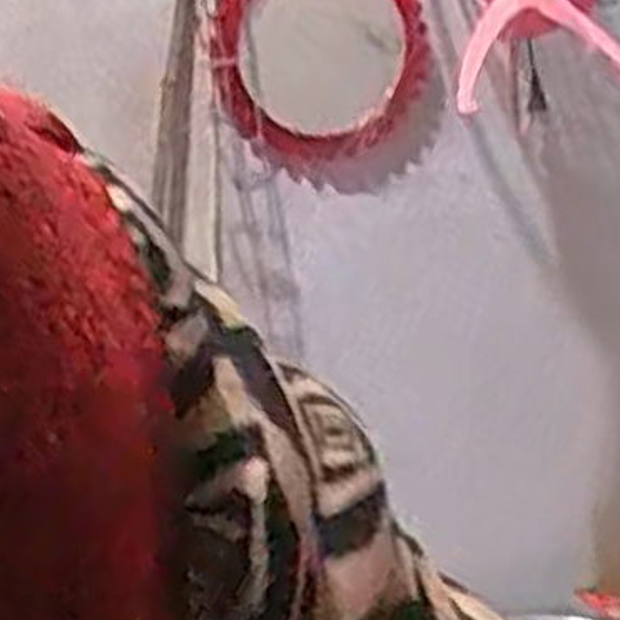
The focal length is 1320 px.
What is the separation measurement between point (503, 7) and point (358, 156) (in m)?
0.228

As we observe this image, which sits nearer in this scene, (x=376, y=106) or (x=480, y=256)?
(x=376, y=106)

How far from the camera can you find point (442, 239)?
146.2 cm

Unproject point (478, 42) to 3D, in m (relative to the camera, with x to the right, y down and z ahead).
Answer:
(0.162, -0.256, 1.257)

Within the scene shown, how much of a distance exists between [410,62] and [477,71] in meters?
0.073

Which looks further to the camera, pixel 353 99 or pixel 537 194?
pixel 537 194

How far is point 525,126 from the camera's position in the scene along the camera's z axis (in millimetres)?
1404

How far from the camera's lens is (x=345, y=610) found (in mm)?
213

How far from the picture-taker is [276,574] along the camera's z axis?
20.5 centimetres

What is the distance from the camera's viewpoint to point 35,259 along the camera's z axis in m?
0.189

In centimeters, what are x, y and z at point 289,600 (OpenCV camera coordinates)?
(-0.3, 4.5, 20.5)

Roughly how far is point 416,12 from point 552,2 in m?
0.188

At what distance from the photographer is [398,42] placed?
51.96 inches

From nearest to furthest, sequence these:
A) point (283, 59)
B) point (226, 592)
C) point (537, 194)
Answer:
point (226, 592), point (283, 59), point (537, 194)

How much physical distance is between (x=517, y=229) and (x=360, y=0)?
0.322m

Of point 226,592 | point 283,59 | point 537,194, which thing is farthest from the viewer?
point 537,194

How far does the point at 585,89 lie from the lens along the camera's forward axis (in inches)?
55.49

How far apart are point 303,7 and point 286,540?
1141 millimetres

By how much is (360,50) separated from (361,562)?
113.8 centimetres

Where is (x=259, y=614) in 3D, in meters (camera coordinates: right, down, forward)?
(-0.008, 0.046, 0.202)

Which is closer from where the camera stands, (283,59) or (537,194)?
(283,59)

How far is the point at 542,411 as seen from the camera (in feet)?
5.073

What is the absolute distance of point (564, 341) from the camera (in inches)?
59.49
